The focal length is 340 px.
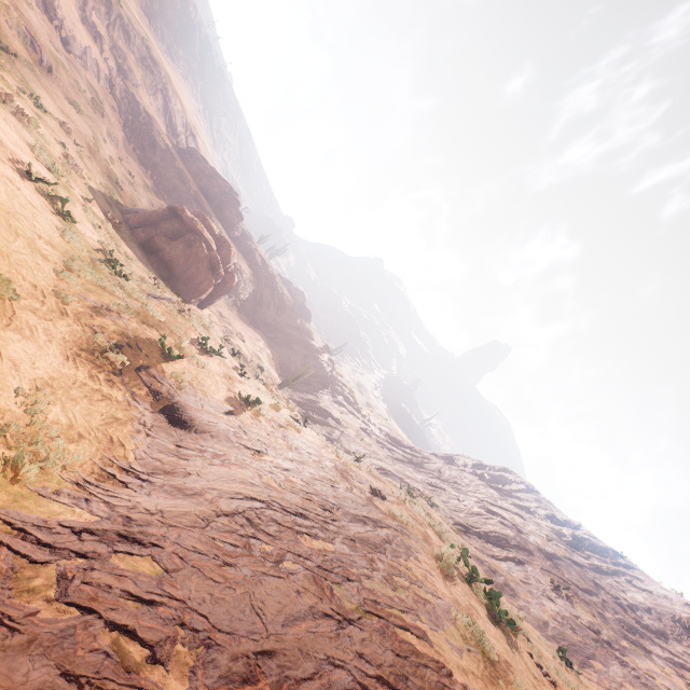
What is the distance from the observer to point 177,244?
77.6 ft

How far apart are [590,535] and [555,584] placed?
910 inches

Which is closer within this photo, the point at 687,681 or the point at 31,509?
the point at 31,509

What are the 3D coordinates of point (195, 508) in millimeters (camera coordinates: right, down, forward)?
(-2326, 2545, 5375)

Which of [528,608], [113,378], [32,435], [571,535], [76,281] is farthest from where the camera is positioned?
[571,535]

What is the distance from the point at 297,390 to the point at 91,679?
44192 millimetres

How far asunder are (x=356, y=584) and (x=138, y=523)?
3.20m

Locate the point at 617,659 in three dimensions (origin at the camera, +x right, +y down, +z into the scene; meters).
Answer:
(11.60, 13.39, 14.70)

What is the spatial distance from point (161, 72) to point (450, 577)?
67695 millimetres

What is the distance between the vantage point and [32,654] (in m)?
2.63

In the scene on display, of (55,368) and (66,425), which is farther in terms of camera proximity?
(55,368)

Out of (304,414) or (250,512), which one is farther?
(304,414)

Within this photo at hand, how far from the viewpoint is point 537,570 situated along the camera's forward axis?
21250 mm

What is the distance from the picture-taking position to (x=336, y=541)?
6.18m

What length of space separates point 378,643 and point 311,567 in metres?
1.29

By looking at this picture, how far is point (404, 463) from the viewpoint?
43.2 meters

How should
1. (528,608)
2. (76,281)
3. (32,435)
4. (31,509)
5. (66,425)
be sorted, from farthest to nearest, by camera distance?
(528,608)
(76,281)
(66,425)
(32,435)
(31,509)

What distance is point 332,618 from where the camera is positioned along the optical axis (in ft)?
14.3

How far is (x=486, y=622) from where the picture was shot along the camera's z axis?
6.79m

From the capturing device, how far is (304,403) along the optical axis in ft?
131

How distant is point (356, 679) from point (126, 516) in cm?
340

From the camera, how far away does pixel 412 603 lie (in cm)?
547

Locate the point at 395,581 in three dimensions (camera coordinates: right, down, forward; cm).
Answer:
(85, 399, 582)
